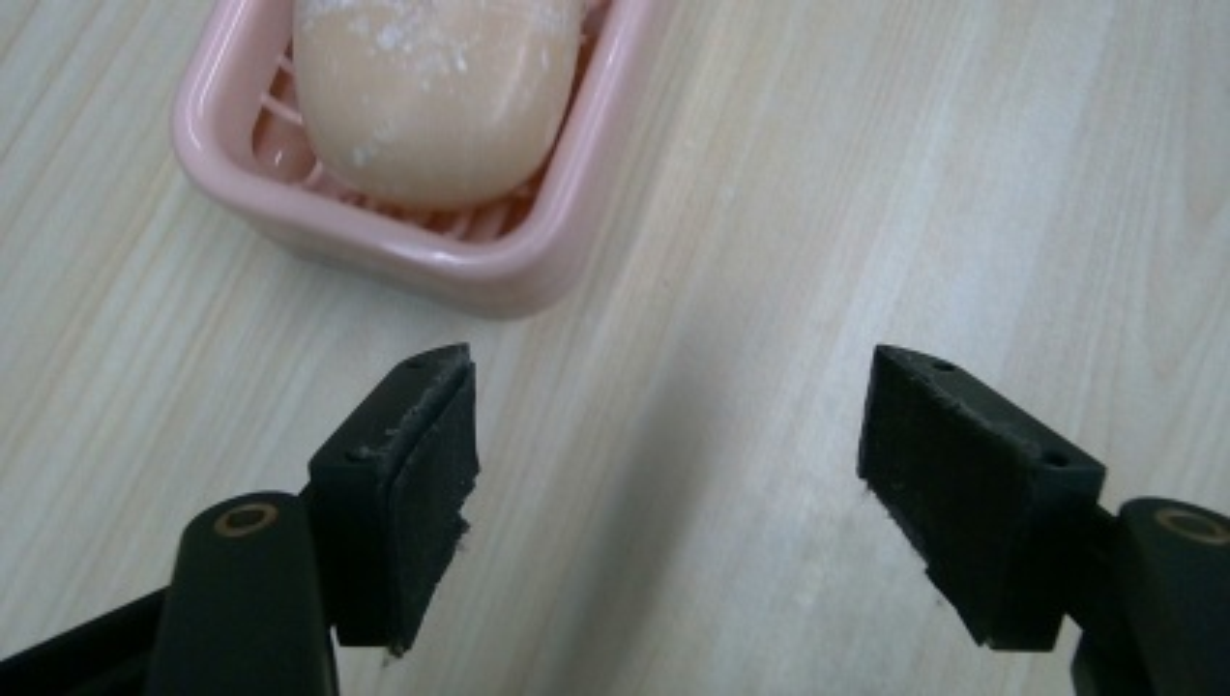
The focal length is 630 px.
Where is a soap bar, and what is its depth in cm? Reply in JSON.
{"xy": [433, 79], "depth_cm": 11.5}
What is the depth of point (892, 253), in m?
0.16
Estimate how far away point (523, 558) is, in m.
0.15
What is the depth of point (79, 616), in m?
0.14
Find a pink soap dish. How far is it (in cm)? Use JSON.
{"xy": [494, 256], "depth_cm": 12.2}
